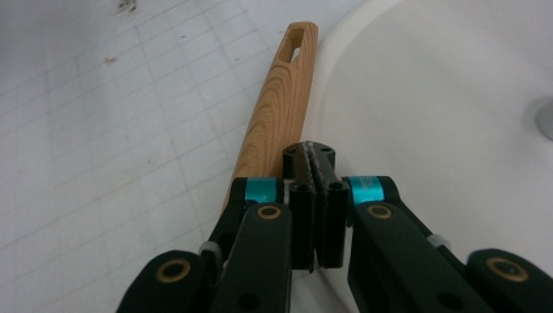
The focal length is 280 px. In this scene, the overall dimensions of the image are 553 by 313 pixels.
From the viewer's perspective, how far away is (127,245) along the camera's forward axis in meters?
0.133

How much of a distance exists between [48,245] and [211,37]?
147 millimetres

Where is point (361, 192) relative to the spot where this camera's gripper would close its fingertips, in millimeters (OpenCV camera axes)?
(13, 3, -38)

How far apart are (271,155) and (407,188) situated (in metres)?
0.054

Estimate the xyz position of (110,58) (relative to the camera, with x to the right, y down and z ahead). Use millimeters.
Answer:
(-114, -67, 193)

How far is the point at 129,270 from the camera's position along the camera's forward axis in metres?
0.127

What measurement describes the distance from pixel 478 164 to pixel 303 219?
76 millimetres

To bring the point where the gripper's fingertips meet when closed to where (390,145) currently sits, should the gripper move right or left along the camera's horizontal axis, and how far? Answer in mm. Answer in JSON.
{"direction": "right", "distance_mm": 37}

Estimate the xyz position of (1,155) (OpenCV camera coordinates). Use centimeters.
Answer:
(-17.1, 0.0, 17.6)

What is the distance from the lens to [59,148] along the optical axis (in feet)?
0.551

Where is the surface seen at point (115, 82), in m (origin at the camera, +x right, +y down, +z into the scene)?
(-0.104, -0.047, 0.182)

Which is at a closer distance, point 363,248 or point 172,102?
point 363,248

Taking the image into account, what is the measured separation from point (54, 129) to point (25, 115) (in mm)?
32

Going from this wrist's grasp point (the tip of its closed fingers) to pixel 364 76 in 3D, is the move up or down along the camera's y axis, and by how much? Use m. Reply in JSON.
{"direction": "up", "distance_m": 0.043}

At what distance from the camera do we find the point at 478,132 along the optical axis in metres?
0.109

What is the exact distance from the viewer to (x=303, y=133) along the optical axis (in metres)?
0.125

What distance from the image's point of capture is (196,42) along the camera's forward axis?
181mm

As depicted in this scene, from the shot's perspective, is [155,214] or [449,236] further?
[155,214]

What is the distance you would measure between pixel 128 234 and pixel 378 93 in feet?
0.439

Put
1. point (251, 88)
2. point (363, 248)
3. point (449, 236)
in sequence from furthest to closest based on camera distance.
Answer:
point (251, 88), point (449, 236), point (363, 248)

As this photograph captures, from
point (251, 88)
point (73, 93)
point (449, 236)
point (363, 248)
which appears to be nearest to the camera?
point (363, 248)

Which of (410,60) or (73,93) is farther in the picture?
(73,93)

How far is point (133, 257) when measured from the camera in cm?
13.0

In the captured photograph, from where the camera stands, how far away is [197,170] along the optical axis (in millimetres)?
142

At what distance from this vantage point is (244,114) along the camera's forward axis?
0.150m

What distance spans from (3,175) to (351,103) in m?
0.204

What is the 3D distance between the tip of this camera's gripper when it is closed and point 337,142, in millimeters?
22
